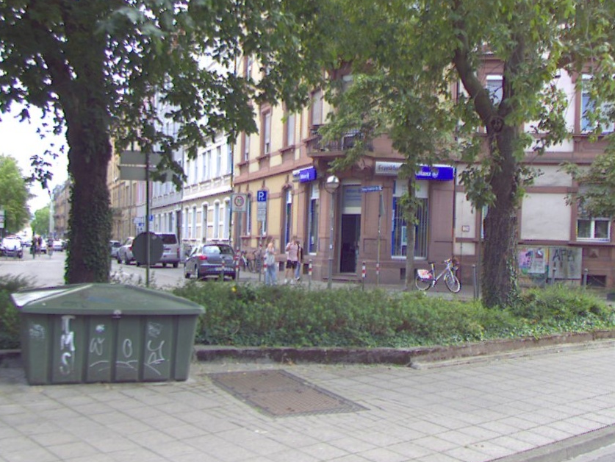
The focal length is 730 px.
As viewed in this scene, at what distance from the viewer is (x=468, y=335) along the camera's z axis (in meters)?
9.67

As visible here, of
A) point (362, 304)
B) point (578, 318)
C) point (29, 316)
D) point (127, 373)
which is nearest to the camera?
point (29, 316)

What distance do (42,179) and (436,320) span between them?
6.23 metres

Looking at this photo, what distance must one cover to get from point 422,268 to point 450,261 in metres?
1.00

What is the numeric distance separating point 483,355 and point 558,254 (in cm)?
1879

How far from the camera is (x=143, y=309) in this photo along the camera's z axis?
263 inches

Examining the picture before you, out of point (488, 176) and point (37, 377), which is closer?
point (37, 377)

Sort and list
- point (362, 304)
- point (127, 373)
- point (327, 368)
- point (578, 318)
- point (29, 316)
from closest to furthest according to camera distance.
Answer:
point (29, 316), point (127, 373), point (327, 368), point (362, 304), point (578, 318)

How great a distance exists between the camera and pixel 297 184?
3135cm

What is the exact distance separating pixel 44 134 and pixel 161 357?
545 centimetres

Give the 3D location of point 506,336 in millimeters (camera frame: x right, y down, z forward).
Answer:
(2698, 1386, 10040)

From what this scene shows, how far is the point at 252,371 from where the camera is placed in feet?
24.8

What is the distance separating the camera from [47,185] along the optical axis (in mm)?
11008

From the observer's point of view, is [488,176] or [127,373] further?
[488,176]

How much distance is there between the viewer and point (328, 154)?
2667cm

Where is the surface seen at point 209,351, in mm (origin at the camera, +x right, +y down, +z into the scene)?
(-1087, 1273, 7935)

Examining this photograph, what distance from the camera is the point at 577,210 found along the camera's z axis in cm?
2669

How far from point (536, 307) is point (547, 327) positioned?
2.40 ft

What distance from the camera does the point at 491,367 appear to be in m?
8.64

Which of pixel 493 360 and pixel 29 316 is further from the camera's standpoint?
pixel 493 360

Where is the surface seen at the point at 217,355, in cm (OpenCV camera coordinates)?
(-99, 132, 795)

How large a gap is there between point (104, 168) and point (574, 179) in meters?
20.1

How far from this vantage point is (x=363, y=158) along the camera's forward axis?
2619 cm
